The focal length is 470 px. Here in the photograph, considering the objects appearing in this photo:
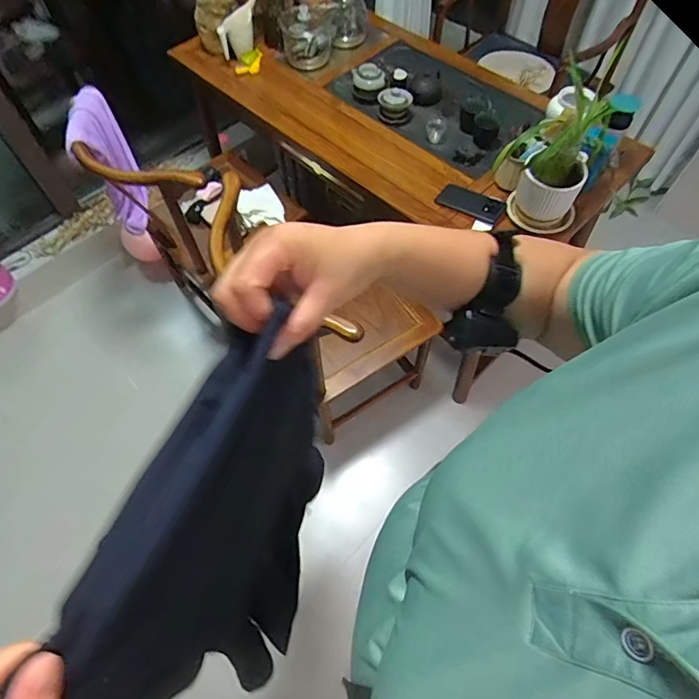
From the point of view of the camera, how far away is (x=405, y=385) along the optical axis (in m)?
1.606

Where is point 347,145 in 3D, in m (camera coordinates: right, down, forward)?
(-0.005, -0.568, 1.311)

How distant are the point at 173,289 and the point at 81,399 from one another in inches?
21.70

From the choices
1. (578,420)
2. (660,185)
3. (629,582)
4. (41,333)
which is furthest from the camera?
(660,185)

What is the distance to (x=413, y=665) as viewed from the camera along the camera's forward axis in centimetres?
26.2

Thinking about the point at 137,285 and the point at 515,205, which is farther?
the point at 137,285

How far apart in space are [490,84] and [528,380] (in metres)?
0.938

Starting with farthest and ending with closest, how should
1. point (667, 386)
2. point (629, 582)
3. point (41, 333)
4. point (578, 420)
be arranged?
point (41, 333), point (578, 420), point (667, 386), point (629, 582)

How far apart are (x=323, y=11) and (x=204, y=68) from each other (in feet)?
1.376

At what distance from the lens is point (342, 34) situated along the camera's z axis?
5.124 ft

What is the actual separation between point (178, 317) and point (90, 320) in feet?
1.058

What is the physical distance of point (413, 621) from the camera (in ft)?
0.922

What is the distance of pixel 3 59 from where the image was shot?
6.219ft

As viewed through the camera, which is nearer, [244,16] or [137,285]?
[244,16]

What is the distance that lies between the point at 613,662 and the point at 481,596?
0.238 ft

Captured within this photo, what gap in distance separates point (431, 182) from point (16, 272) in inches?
59.49

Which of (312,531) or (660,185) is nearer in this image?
(312,531)

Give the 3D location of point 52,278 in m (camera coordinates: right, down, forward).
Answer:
(-1.109, -0.264, 1.753)

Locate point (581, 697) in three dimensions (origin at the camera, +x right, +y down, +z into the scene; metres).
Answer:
(0.094, 0.141, 0.190)

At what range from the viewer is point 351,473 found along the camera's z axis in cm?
161.8

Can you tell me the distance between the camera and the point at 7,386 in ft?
5.528

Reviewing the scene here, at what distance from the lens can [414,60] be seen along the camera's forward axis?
1.476 metres

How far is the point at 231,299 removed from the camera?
312mm
